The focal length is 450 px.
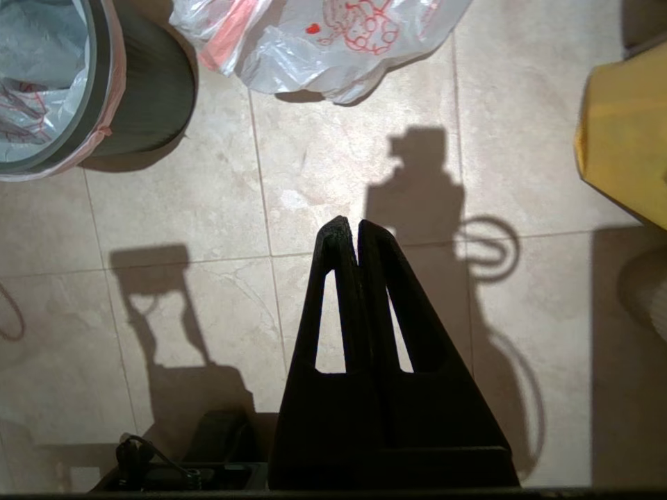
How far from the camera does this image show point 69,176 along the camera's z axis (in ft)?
2.428

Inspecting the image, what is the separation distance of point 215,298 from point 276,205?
0.196m

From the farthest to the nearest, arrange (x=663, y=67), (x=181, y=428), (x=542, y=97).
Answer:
(x=181, y=428)
(x=542, y=97)
(x=663, y=67)

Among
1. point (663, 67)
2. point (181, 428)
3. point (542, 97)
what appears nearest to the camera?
point (663, 67)

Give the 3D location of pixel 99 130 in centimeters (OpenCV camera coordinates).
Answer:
(-25.4, -13.0, 47.1)

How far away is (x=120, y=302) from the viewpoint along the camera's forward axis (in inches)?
30.71

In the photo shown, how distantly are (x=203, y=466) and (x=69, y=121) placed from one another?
47.1 centimetres

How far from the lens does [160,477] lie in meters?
0.588

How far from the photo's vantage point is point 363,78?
0.551 metres

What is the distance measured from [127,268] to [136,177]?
0.528ft

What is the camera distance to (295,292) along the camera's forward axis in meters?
0.726

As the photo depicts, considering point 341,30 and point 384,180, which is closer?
point 341,30

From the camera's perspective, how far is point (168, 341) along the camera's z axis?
2.570 feet

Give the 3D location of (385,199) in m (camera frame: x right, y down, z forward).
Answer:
(0.078, -0.076, 0.674)

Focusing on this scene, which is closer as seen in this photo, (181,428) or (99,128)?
(99,128)

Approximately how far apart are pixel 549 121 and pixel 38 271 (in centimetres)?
88.3

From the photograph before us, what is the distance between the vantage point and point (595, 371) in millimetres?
694

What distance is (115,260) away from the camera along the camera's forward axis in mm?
764

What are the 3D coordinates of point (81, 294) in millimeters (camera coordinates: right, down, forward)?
(-458, 80, 787)

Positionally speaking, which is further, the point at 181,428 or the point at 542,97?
the point at 181,428

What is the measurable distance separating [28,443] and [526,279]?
99.9 centimetres

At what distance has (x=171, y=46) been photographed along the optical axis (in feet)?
2.038

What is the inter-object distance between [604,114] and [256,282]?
1.785ft
